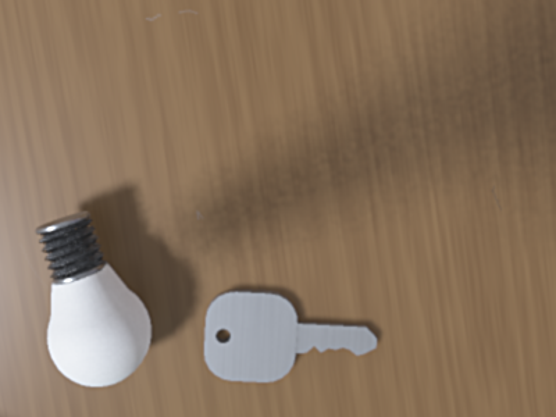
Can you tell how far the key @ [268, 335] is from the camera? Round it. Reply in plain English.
The distance from the camera to the key @ [268, 335] comes out to 17cm.
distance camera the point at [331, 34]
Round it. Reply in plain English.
The distance from the camera to the point at [331, 34] is 16cm.
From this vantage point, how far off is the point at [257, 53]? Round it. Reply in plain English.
The point at [257, 53] sits 16cm from the camera.
